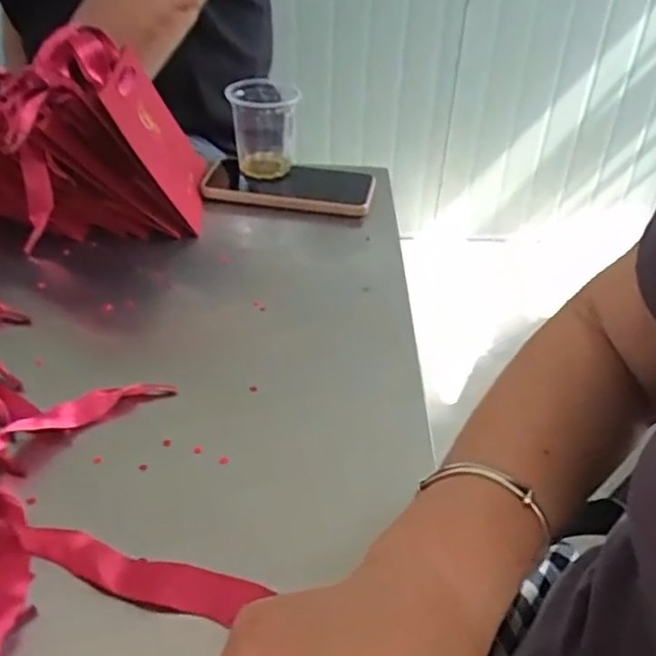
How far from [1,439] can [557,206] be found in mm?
2077

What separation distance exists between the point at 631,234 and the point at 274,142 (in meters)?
1.78

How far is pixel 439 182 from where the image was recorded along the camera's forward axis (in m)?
2.11

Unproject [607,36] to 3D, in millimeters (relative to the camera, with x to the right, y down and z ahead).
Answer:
(811, -845, 1901)

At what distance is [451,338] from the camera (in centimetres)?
221.1

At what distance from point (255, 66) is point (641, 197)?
58.83 inches

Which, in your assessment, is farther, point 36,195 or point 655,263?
point 36,195

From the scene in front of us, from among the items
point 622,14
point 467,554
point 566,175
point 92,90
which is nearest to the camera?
point 467,554

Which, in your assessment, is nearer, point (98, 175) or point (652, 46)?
point (98, 175)

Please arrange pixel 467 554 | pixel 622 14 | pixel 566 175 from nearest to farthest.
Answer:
1. pixel 467 554
2. pixel 622 14
3. pixel 566 175

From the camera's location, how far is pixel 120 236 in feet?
1.89

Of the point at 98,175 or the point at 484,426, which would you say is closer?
the point at 484,426

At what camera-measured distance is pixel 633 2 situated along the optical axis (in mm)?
1845

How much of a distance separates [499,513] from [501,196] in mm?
2017

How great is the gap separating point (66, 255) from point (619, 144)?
6.426 feet

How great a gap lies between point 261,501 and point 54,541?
0.787 feet

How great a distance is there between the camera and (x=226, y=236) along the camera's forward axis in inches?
23.27

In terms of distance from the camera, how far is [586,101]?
2.00 m

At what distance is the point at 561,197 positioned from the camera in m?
2.15

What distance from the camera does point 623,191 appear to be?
2117mm

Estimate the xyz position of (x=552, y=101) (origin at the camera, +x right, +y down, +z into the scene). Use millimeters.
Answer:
(698, -707, 2040)

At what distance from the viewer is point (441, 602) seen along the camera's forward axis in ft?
0.75

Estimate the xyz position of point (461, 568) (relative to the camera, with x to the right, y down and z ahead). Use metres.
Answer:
(0.049, 0.088, 0.239)
